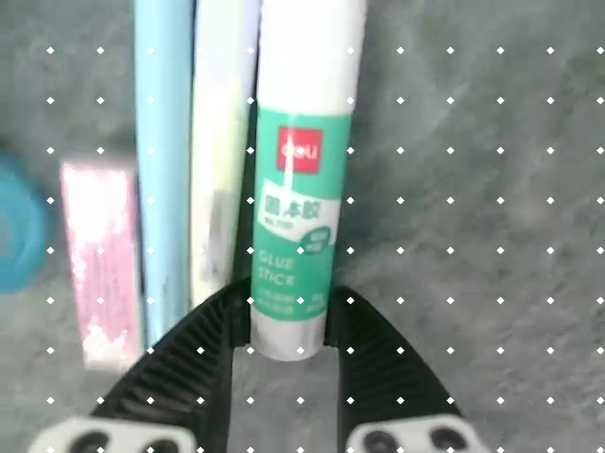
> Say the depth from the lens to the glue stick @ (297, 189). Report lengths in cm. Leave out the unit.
8.8
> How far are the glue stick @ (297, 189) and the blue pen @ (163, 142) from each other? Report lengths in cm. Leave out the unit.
3.5
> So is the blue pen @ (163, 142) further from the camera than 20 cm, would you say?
No.
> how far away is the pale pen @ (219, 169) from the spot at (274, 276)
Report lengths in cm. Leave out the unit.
2.8
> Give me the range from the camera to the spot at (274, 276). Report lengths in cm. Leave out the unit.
9.9
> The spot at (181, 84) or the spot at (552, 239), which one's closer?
spot at (181, 84)
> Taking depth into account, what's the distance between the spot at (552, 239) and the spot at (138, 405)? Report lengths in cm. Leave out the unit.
10.8
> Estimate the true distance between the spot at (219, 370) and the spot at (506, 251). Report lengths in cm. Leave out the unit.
8.1
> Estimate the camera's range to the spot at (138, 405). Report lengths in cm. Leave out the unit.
8.2
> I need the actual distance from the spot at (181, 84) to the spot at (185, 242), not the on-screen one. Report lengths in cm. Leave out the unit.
3.8
